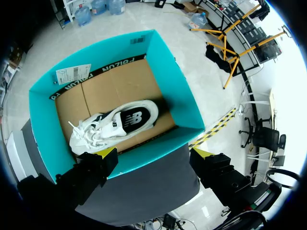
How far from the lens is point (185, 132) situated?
0.808ft

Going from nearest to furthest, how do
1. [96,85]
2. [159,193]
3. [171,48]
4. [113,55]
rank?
[113,55]
[96,85]
[159,193]
[171,48]

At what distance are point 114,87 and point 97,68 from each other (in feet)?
0.289

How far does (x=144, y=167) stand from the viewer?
0.323 metres

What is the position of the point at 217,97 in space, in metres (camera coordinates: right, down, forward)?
(1.033, -0.274, 1.382)

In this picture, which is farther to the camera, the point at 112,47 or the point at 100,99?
the point at 100,99

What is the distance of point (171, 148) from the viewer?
189mm

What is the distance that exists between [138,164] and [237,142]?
216.3cm

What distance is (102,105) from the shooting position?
11.92 inches

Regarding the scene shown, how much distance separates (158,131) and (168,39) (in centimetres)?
155.1

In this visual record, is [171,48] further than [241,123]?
No

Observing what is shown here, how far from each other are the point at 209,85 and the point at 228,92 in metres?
0.528

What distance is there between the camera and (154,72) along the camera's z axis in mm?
325

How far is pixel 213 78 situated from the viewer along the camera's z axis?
1.391 metres

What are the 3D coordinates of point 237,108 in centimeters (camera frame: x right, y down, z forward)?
(164.6, -12.4, 150.1)

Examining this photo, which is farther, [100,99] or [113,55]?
[100,99]

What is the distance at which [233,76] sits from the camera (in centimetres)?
154.5

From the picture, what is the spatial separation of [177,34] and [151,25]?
18.64 inches

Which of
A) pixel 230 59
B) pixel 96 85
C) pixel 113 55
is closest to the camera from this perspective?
pixel 113 55

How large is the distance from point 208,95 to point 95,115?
4.866 ft

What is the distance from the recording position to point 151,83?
13.30 inches

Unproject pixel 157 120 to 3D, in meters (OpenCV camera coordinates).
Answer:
(0.012, 0.019, 0.332)

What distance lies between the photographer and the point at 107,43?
0.183 m
